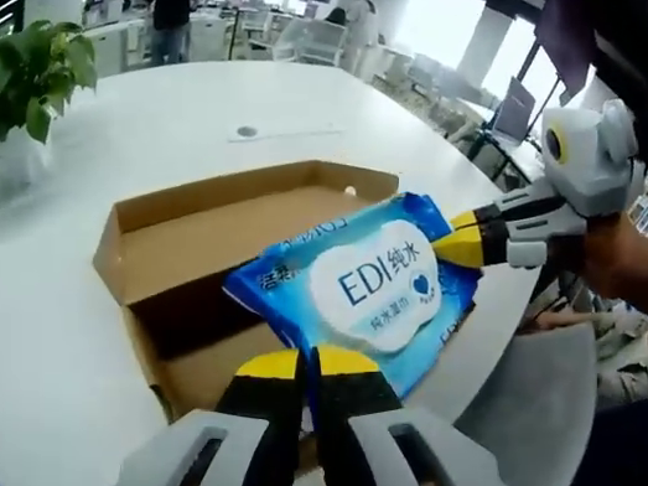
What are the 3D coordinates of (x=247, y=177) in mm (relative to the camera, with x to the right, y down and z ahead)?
(-103, -87, 333)

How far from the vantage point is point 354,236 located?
162 mm

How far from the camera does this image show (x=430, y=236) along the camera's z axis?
19.6 centimetres

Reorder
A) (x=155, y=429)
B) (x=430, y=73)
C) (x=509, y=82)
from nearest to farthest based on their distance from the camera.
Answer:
(x=155, y=429)
(x=509, y=82)
(x=430, y=73)

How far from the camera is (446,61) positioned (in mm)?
3447

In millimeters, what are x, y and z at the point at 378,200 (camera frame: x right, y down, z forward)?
(69, -53, 321)

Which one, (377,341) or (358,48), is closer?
(377,341)

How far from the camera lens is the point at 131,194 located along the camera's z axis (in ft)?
1.000

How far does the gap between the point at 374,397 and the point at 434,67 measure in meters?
4.921

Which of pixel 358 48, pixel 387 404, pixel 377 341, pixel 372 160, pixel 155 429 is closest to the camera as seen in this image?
pixel 387 404

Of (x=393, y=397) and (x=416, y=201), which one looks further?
(x=416, y=201)

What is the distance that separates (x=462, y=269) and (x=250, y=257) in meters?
0.174

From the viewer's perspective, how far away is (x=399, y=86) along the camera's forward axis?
4004mm

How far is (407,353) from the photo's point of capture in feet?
0.471

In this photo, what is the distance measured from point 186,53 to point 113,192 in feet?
9.191

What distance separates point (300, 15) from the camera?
253.0cm

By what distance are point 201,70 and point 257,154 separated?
0.561 m

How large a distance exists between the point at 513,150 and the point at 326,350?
1.048 m

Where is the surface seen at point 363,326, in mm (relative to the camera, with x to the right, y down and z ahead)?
(21, 45, 134)

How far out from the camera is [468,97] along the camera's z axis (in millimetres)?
3367

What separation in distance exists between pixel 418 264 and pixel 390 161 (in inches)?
17.38

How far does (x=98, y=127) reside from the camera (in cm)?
36.9

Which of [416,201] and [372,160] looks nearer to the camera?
[416,201]
